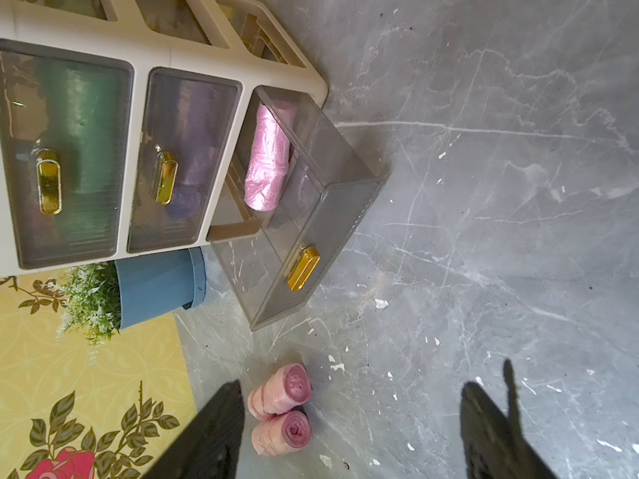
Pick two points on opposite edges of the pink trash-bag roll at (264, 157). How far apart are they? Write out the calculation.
Actual size ~ 3.9 cm
Edges: (250, 155), (288, 162)
Size in pixels = sqrt((288 - 250)**2 + (162 - 155)**2) = 39 px
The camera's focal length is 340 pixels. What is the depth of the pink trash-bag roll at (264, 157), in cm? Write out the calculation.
Distance = focal length * actual size / size in pixels = 340 * 3.9 / 39 = 34.0 cm
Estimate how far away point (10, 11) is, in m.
0.177
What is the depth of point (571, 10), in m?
0.185
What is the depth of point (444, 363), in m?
0.259
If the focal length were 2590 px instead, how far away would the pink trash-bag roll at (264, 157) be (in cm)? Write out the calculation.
Distance = focal length * actual size / size in pixels = 2590 * 3.9 / 39 = 259.0 cm
